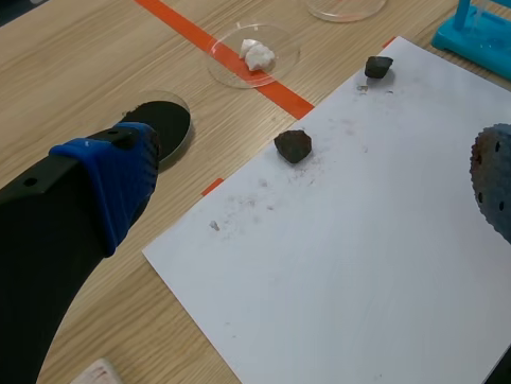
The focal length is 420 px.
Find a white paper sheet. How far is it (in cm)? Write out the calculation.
Location: (381, 243)
Edges: (306, 115), (503, 354)
Apparent size = √((503 - 306)² + (354 - 115)²) = 310 px
True size ≈ 21.3 cm
Depth = focal length · true size / apparent size = 420 · 21.3 / 310 = 28.9 cm
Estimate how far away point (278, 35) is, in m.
0.425
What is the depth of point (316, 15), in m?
0.435
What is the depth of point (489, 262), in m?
0.263
